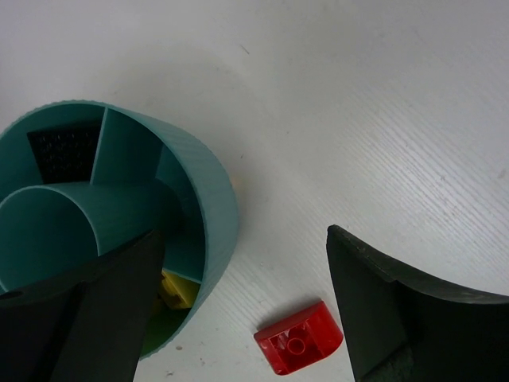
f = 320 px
Query: What's the overall length of the red lego, in cm? Just the number.
Result: 5.7
Query: Estimate the distance from the camera to the red lego. Give it in cm. Just the number.
Result: 22.7
